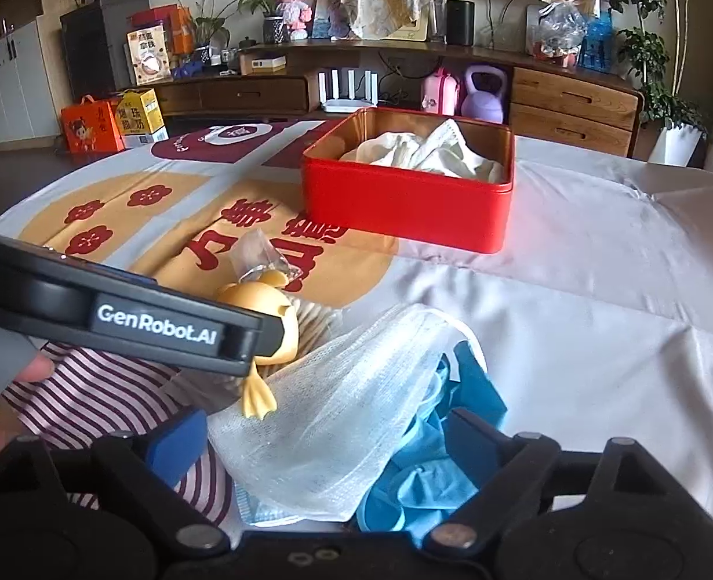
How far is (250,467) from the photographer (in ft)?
0.51

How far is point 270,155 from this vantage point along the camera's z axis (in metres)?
0.52

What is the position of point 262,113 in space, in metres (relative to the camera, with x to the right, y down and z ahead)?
(-0.414, -0.801, 1.805)

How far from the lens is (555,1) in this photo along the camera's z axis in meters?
1.28

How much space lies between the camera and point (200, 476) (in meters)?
0.19

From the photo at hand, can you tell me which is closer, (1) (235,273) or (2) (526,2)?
(1) (235,273)

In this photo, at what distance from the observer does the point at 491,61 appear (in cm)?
139.3

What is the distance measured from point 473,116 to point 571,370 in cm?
151.4

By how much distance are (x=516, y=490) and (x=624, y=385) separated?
214mm

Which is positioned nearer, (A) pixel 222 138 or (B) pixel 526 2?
(A) pixel 222 138

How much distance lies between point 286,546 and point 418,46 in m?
1.78

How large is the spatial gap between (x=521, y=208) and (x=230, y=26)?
2117mm

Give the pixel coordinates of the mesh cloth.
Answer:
(338, 421)

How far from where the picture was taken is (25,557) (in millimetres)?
37

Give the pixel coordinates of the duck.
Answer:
(259, 299)

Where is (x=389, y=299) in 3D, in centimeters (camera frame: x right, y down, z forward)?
(2.2, 0.6, 29.5)

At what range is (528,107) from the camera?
1.42 metres

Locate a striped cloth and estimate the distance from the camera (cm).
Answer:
(106, 398), 22.5 cm

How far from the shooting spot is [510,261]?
1.097 feet

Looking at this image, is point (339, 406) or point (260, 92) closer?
point (339, 406)
